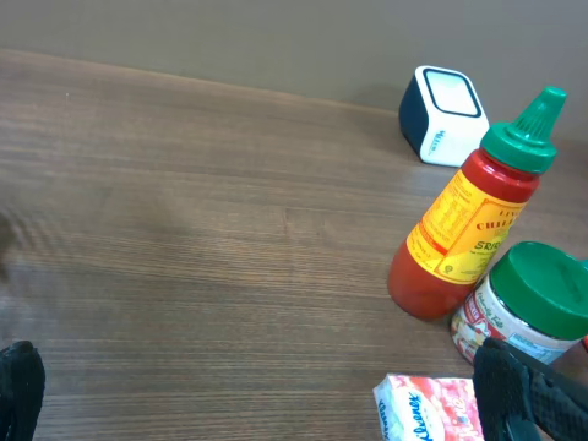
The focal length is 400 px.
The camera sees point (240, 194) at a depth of 0.394 m.
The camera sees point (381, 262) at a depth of 0.367 m.
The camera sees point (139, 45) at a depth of 0.537 m.
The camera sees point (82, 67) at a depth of 0.519 m.
